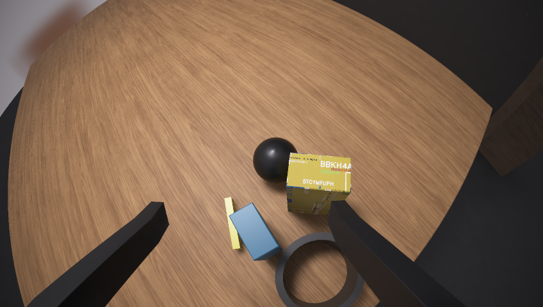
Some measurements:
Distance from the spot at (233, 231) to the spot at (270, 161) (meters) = 0.10
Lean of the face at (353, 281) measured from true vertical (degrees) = 0
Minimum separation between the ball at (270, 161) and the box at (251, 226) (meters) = 0.04
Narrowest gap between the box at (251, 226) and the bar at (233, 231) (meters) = 0.01
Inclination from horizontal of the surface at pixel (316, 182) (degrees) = 0
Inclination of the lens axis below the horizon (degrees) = 63
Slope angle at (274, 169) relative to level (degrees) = 48
